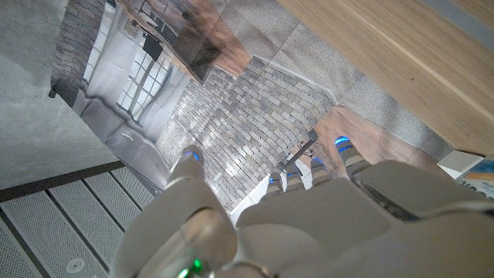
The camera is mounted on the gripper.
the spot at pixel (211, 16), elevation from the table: 13.3cm.
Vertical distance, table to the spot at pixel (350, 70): 0.0cm.
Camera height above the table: 16.9cm.
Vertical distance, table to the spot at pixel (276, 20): 2.6cm.
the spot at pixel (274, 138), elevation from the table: 27.0cm.
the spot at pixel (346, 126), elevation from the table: 10.6cm.
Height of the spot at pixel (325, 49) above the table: 0.0cm.
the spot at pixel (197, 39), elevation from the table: 21.2cm.
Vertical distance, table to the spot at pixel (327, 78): 5.0cm.
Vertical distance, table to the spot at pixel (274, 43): 7.2cm.
